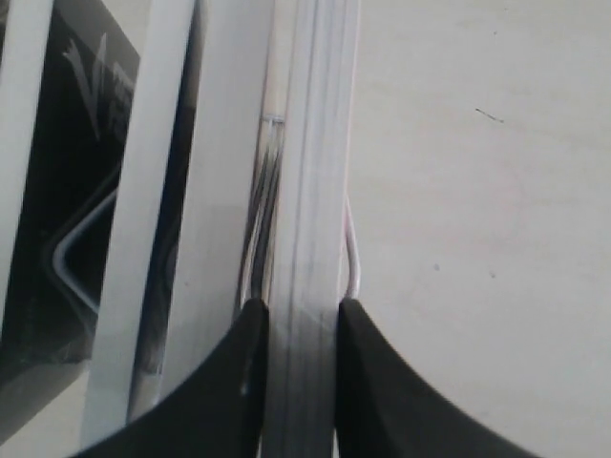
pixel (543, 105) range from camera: 350 millimeters
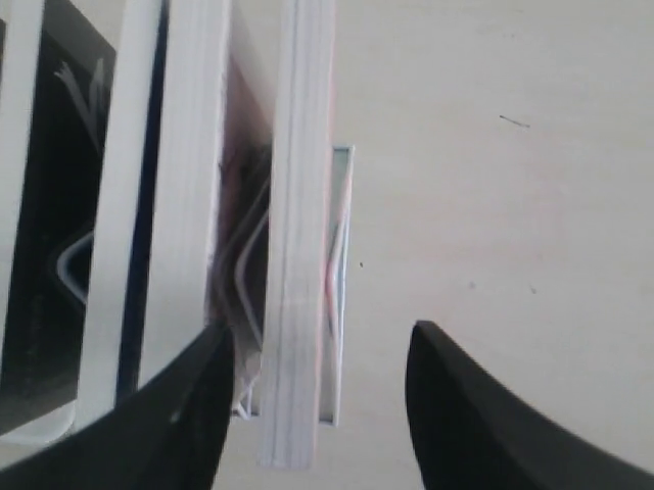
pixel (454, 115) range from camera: 364 millimeters
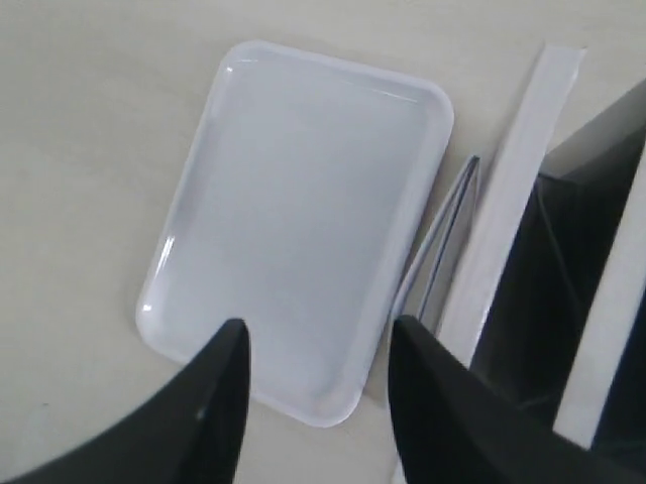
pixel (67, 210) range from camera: 452 millimeters
